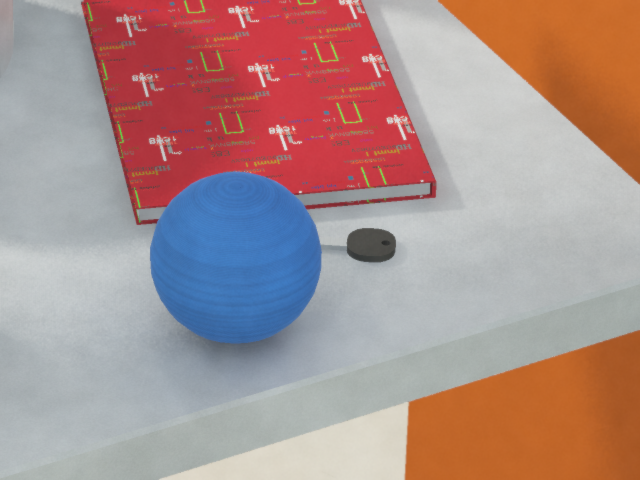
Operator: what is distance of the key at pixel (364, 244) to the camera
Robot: 1.25 m
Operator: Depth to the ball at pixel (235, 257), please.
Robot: 1.15 m
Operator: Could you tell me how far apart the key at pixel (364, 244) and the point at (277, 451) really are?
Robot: 1.33 m
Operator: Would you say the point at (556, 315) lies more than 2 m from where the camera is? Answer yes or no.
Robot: No
